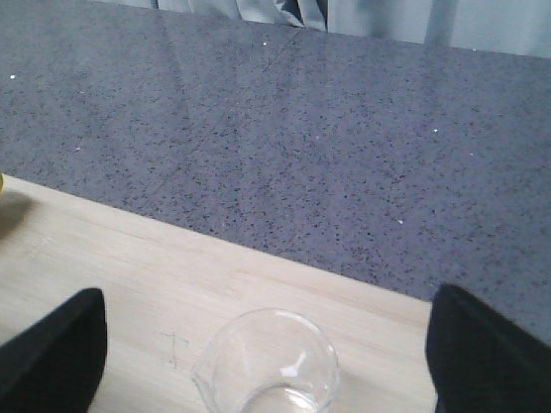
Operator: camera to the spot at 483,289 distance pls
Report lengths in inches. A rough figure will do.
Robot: 11
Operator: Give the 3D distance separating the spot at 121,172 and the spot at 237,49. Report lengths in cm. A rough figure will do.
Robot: 22
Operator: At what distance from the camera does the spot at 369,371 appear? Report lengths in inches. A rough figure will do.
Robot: 9
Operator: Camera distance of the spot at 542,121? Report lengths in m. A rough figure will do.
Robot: 0.39
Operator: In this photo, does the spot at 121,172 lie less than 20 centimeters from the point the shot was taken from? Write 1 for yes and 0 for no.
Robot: 0
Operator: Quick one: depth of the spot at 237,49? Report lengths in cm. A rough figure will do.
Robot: 52
